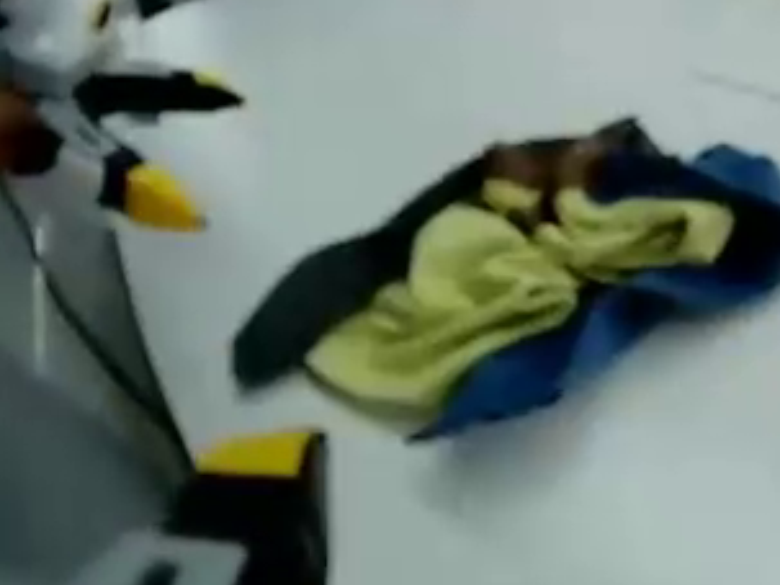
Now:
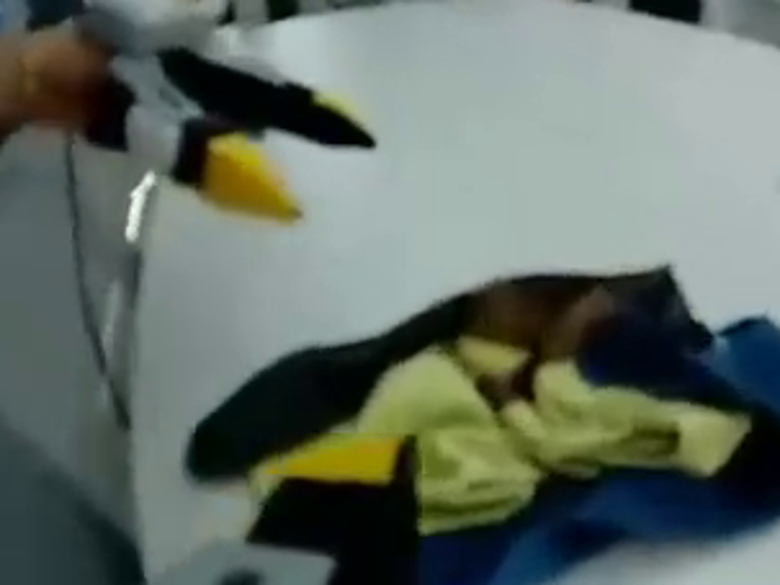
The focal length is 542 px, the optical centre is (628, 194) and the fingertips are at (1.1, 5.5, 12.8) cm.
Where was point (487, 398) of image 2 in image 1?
[519, 227]
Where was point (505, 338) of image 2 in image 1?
[521, 180]
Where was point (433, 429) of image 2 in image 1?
[481, 259]
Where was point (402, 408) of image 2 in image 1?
[446, 253]
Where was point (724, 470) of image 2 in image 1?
[722, 255]
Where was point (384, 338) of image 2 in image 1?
[397, 219]
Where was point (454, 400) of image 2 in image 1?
[491, 235]
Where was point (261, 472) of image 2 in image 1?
[315, 356]
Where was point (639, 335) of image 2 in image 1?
[629, 161]
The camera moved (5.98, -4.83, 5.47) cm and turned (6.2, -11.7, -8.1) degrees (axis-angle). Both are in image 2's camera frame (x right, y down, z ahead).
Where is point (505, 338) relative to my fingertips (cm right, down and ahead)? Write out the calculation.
In image 1: (521, 180)
Lens distortion: small
Without the rotation = (521, 180) rotated by (-6.2, 11.7, 8.1) degrees = (632, 232)
Parallax in x = 632 - 505 = 127 px
Pixels from centre = 632 - 628 = 4 px
Depth = (focal length * move right - pixels from centre * move ahead) / parallax = (542 * 5.98 - 4 * 5.47) / 127 = (3241.16 - 21.88) / 127 = 3219.28 / 127 = 25.3 cm
Right of the camera: about -6.0 cm
Down from the camera: about 7.1 cm
Offset = (right, down, depth) - fingertips = (-6.0, 7.1, 25.3) - (1.1, 5.5, 12.8) = (-7.1, 1.6, 12.5) cm
Between the fingers? no
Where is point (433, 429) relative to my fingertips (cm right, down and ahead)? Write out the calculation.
In image 1: (481, 259)
Lens distortion: too large to triangulate
Depth: about 21.2 cm
Right of the camera: about -8.6 cm
Down from the camera: about 10.3 cm
Offset = (right, down, depth) - fingertips = (-8.6, 10.3, 21.2) - (1.1, 5.5, 12.8) = (-9.7, 4.8, 8.4) cm
Between the fingers? no
